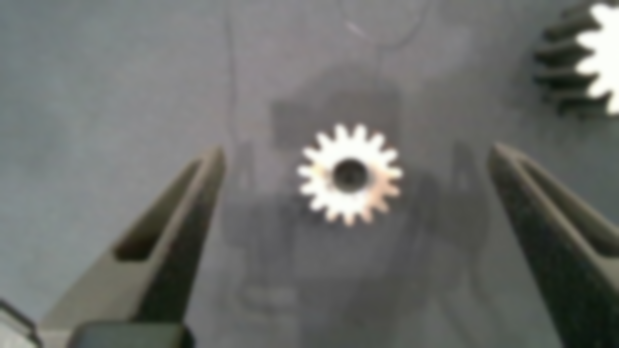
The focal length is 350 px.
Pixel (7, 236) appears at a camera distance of 8 inches.
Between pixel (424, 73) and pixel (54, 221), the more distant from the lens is pixel (54, 221).
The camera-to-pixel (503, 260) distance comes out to 6 inches.
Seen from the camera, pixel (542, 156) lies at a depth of 6 inches.
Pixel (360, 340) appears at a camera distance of 7 inches.
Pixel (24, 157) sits 7 inches from the camera.
